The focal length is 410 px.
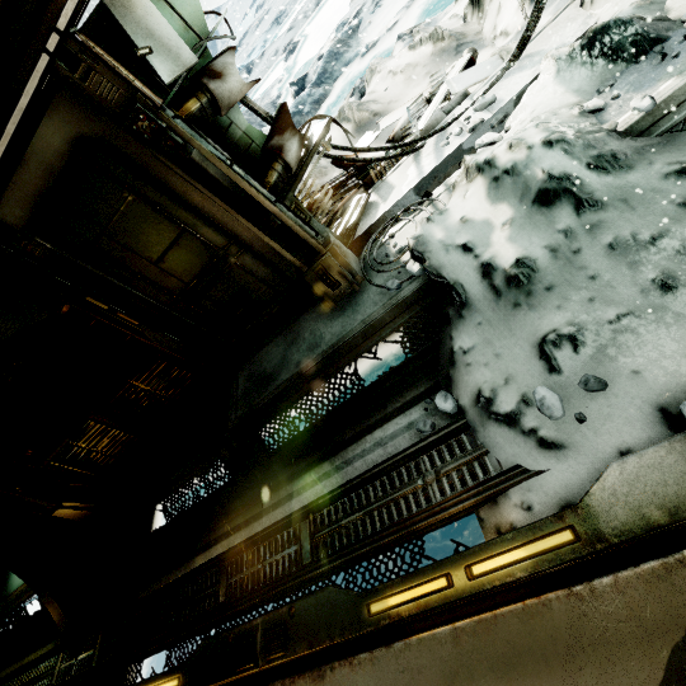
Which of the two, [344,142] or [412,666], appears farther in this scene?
[344,142]

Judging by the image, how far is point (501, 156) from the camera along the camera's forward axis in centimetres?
285

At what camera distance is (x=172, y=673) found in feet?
12.1

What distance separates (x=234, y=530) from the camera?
410 cm

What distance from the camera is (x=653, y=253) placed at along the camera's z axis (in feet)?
7.71

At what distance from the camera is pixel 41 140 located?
2.84 meters

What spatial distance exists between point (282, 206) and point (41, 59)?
73.4 inches

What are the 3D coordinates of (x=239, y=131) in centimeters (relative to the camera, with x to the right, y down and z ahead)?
(-93, -189, 352)

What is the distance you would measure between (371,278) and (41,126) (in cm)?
279

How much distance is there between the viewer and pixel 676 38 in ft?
8.63

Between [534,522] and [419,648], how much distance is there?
1.00 m

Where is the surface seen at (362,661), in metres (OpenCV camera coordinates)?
(0.11, 2.00, 2.64)

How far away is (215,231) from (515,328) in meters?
2.61

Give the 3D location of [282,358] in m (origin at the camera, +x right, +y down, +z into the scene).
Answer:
(-0.62, 0.15, 4.10)

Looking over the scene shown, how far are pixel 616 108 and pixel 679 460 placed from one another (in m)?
2.18

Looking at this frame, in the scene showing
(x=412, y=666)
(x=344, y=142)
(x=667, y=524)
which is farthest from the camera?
(x=344, y=142)

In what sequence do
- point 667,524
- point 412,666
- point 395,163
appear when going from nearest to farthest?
point 667,524 < point 412,666 < point 395,163

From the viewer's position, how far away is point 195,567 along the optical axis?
4.26 m

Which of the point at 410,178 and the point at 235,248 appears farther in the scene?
the point at 410,178

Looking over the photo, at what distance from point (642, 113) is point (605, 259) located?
96cm

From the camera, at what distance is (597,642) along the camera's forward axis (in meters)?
1.97

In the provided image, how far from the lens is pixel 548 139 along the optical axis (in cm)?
263

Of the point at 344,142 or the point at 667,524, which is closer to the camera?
the point at 667,524
